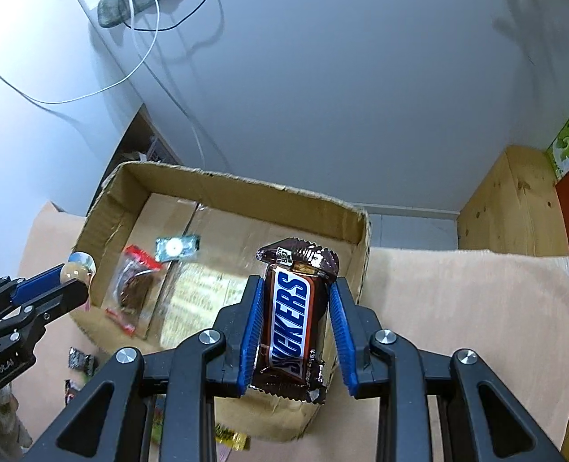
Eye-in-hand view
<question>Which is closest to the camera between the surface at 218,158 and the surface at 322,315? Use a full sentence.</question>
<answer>The surface at 218,158 and the surface at 322,315 differ in depth, and the closer of them is the surface at 322,315.</answer>
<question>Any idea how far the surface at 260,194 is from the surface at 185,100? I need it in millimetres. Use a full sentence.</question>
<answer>Measured point to point, the surface at 260,194 and the surface at 185,100 are 531 mm apart.</answer>
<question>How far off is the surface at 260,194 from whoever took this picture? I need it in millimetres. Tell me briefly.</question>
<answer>The surface at 260,194 sits 216 mm from the camera.</answer>
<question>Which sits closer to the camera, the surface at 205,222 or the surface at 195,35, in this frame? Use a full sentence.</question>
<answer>Of the surface at 205,222 and the surface at 195,35, the shallower in depth is the surface at 205,222.</answer>
